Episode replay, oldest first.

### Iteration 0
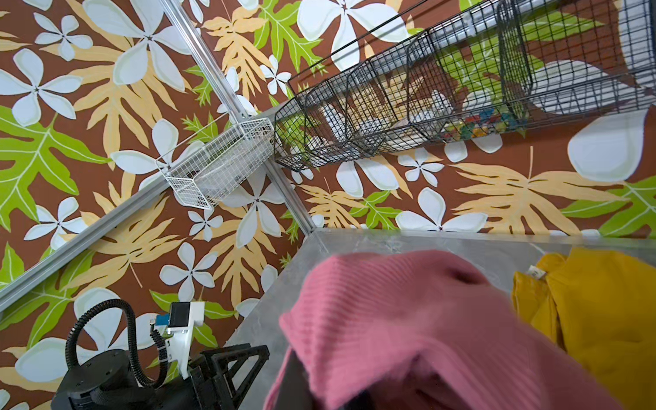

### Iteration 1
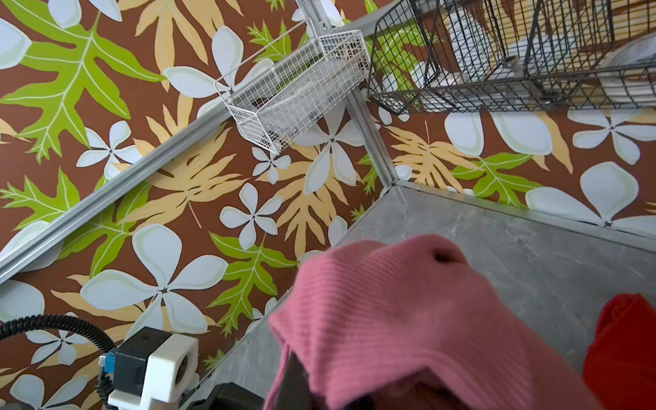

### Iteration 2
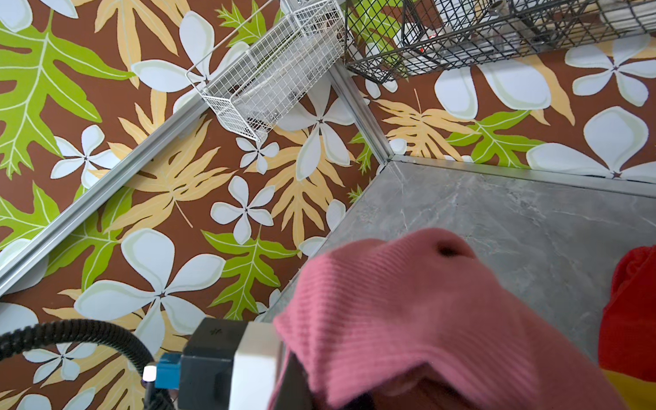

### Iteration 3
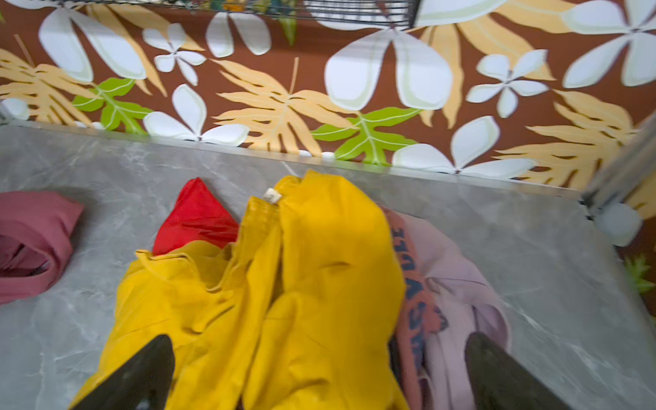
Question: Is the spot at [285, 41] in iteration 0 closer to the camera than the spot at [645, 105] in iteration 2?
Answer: nope

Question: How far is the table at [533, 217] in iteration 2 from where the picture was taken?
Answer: 18.2 inches

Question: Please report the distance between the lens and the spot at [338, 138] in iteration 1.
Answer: 30.3 inches

